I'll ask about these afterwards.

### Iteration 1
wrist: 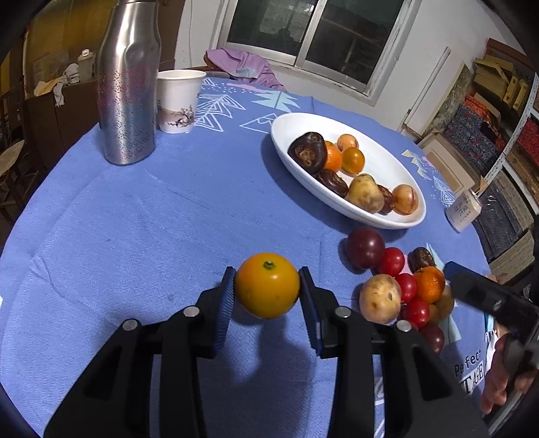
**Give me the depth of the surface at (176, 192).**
approximately 187 millimeters


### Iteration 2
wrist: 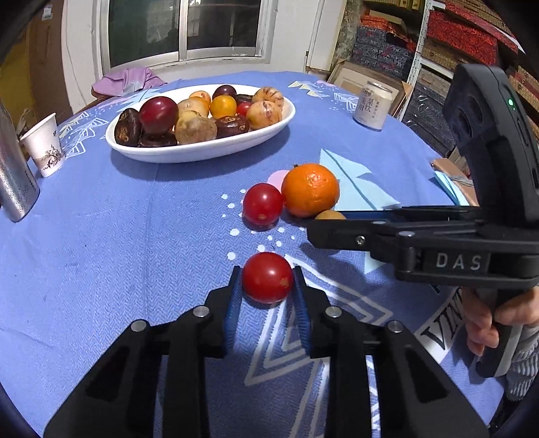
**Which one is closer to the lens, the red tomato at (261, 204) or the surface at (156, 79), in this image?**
the red tomato at (261, 204)

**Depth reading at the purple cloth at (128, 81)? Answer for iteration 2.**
approximately 665 millimeters

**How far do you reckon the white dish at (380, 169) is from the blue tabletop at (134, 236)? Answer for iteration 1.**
approximately 377 millimeters

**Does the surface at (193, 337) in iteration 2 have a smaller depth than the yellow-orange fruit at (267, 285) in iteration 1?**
yes

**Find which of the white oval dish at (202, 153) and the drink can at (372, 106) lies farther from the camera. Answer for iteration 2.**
the drink can

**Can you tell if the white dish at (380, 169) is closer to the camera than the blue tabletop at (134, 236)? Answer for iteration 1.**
no

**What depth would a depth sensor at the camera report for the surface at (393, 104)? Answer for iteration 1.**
approximately 1103 millimeters

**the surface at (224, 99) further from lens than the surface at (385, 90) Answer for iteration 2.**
no

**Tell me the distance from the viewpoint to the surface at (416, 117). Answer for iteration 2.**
approximately 877 millimeters

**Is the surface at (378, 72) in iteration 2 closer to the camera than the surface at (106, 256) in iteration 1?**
no

